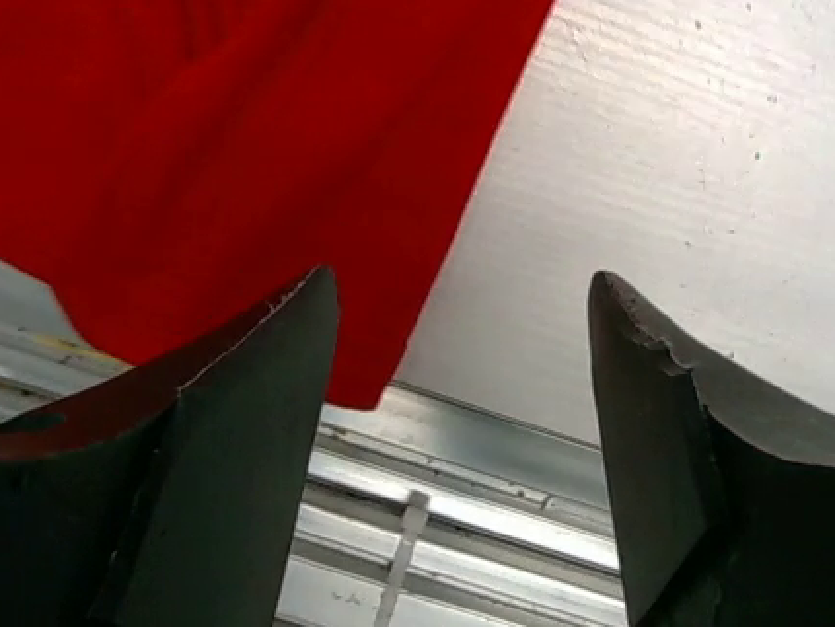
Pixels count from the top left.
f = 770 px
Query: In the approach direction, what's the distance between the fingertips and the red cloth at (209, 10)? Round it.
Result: To be level with the red cloth at (209, 10), the gripper must still advance 10 centimeters.
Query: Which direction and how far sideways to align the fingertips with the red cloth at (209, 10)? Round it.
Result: Relative to the jaws, the side-to-side position of the red cloth at (209, 10) is 8 centimeters left.
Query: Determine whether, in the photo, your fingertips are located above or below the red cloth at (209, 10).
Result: In the photo, the fingertips are below the red cloth at (209, 10).
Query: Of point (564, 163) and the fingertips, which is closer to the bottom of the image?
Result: The fingertips are closer to the bottom edge than point (564, 163).
